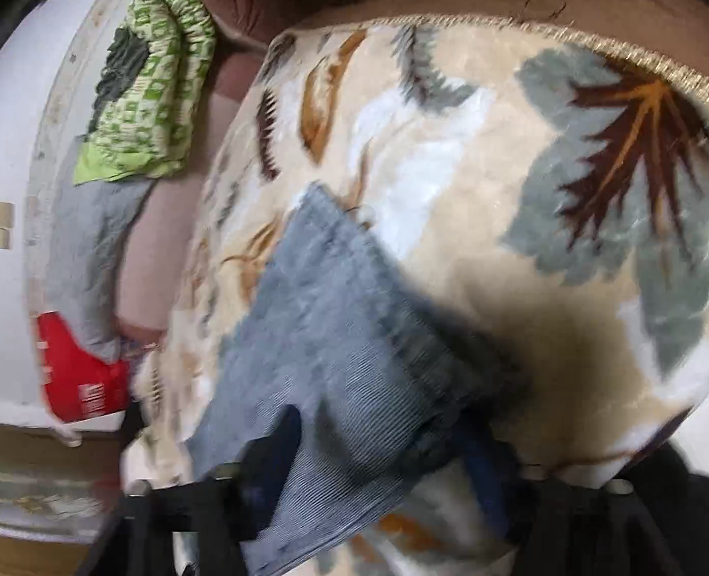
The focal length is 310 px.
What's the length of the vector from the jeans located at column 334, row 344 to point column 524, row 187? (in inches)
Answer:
Looks like 4.5 in.
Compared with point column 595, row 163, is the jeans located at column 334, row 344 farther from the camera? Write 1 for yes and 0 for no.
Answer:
1
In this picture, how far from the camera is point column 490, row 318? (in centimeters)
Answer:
Close to 12.6 cm.
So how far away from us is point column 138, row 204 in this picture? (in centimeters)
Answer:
Roughly 54.8 cm.
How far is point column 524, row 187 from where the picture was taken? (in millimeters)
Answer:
Somewhere near 119 mm.
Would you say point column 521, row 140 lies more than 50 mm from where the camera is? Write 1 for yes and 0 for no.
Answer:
1
